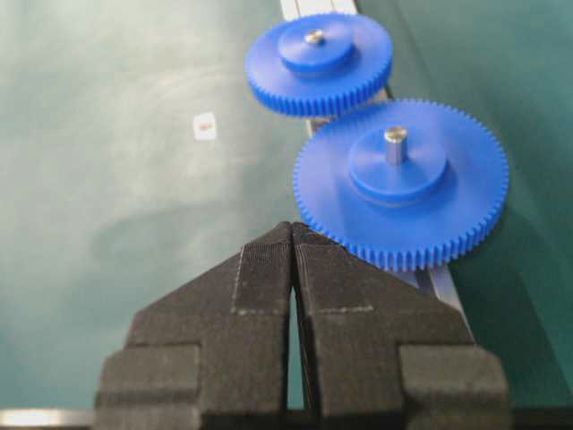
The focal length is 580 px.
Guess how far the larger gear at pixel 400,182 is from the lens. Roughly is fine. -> The camera is 0.31 m from the larger gear at pixel 400,182.
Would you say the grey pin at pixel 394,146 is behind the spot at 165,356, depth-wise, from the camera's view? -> yep
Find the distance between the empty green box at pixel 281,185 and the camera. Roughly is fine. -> There isn't an empty green box in this view.
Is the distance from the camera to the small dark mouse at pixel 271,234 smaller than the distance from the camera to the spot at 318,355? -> I can't see the small dark mouse here.
